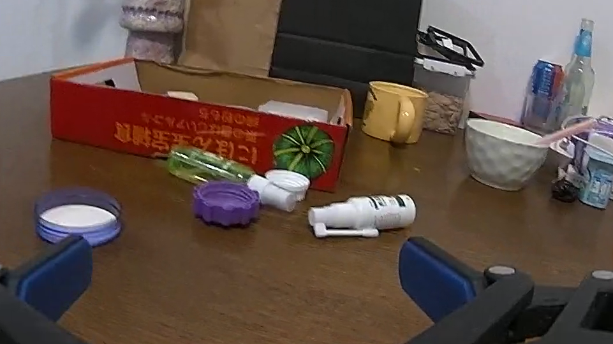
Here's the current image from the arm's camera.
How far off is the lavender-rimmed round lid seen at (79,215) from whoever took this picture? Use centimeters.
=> Roughly 32.0cm.
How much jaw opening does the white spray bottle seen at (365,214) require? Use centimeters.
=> I'd put it at 3.4cm.
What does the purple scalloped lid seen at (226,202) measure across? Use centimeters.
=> Maybe 5.5cm.
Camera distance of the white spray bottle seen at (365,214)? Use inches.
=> Its depth is about 14.7in.
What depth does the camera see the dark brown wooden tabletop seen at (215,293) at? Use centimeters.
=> Looks like 28.1cm.
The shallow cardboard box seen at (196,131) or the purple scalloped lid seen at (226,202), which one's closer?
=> Closer: the purple scalloped lid
